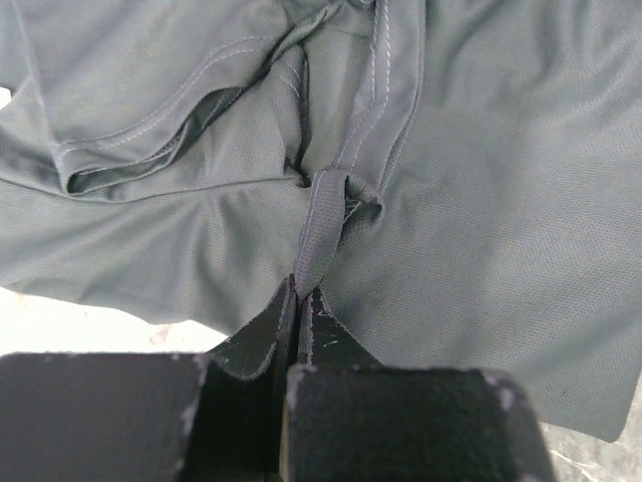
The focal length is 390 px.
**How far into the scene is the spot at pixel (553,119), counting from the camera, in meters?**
0.188

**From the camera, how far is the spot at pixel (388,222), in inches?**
7.5

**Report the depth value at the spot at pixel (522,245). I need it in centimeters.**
18.7

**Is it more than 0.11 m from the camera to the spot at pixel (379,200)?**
Yes.

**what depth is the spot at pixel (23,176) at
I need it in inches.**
8.4

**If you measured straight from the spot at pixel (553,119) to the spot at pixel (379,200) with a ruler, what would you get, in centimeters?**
9.4

